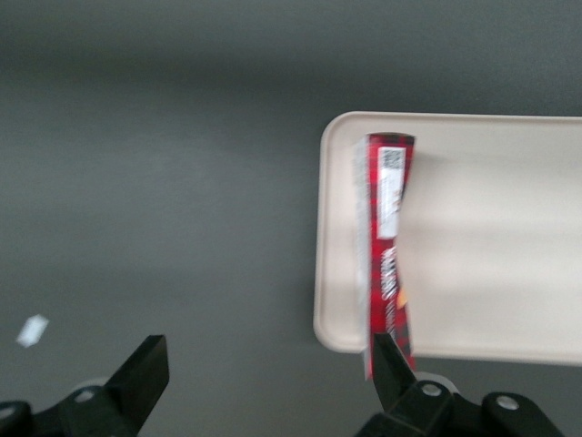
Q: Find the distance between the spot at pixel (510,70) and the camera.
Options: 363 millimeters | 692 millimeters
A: 363 millimeters
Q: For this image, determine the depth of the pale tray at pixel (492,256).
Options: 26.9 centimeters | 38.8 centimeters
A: 38.8 centimeters
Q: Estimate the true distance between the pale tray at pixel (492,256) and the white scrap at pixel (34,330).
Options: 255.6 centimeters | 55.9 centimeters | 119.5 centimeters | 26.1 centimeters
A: 55.9 centimeters
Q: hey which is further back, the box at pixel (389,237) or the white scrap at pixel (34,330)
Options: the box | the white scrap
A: the white scrap
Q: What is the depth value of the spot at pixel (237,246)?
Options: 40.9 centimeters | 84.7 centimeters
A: 40.9 centimeters
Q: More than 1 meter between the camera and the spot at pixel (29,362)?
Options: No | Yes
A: No
